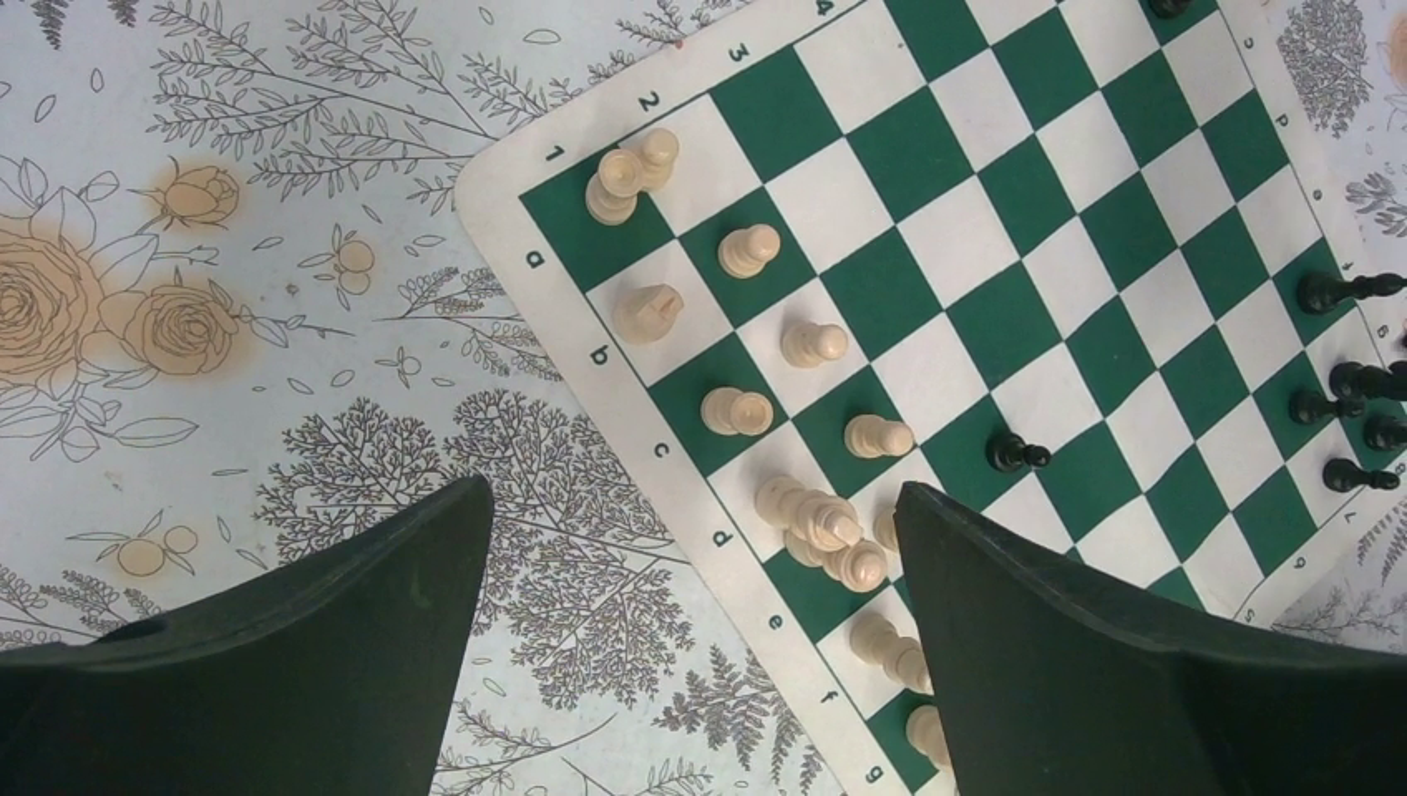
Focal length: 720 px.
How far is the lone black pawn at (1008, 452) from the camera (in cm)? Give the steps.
Physical size ≈ 2.1 cm
Endpoints: (986, 442), (1040, 468)
Size in the image = √((1040 - 986)² + (468 - 442)²) = 60 px
Distance = focal length × physical size / size in the image = 720 × 2.1 / 60 = 25.2 cm
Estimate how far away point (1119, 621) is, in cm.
7.7
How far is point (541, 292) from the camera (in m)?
0.231
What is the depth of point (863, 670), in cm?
26.2
